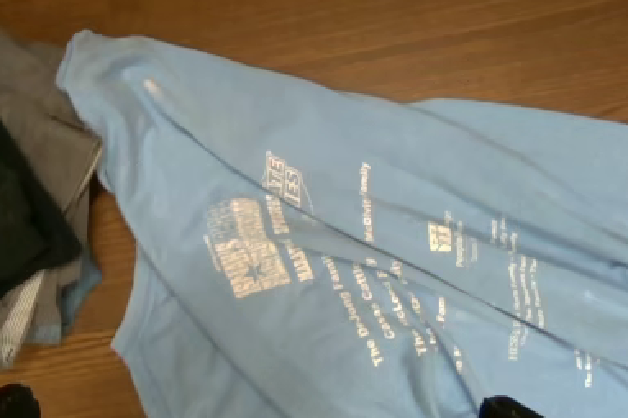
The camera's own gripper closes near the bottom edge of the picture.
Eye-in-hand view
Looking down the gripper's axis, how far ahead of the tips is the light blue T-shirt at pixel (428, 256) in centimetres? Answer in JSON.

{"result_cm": 33.0}

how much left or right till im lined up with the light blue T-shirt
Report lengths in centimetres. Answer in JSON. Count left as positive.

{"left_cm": -14.5}

